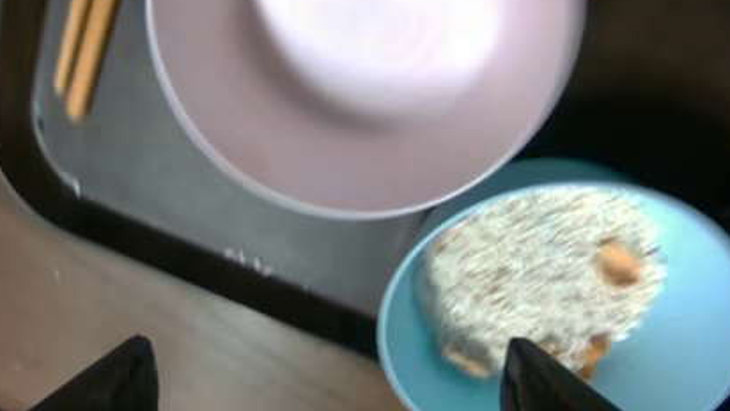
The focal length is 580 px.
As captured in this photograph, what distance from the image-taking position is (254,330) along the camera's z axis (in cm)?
27.2

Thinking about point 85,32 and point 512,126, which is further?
point 85,32

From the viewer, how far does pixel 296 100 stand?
216 millimetres

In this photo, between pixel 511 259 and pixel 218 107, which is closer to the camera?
pixel 218 107

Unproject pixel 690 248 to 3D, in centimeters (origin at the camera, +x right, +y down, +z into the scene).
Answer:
(10.9, 1.4, 20.2)

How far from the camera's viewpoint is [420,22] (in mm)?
201

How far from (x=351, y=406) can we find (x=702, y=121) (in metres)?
0.197

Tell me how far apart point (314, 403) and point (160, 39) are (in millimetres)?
197

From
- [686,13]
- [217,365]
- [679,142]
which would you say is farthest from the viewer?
[217,365]

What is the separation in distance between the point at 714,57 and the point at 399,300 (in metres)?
0.136

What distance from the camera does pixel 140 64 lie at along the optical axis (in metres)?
0.215

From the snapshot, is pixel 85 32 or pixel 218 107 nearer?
pixel 218 107

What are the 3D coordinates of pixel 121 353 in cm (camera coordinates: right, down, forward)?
(-3.6, 2.2, 8.3)

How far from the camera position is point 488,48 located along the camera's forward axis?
0.203 m

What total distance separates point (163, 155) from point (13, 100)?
0.065m

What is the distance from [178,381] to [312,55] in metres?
0.184

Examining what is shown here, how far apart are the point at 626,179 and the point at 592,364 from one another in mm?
79

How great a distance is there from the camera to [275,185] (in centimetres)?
18.5

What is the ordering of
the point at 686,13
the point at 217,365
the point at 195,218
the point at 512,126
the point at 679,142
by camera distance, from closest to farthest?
the point at 512,126 → the point at 686,13 → the point at 679,142 → the point at 195,218 → the point at 217,365

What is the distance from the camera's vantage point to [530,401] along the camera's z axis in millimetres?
85

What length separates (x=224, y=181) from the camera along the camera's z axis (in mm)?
236

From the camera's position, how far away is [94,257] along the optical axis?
26.0cm

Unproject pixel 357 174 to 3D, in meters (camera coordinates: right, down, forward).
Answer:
(-0.003, -0.011, 0.200)
